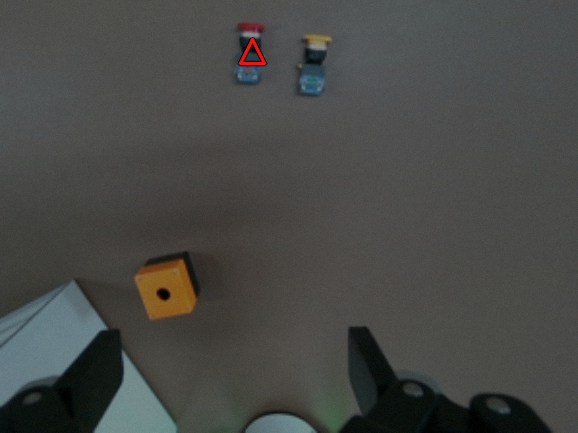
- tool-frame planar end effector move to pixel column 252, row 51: 2 mm to the right and 212 mm up
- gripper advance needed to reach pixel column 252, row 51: 389 mm
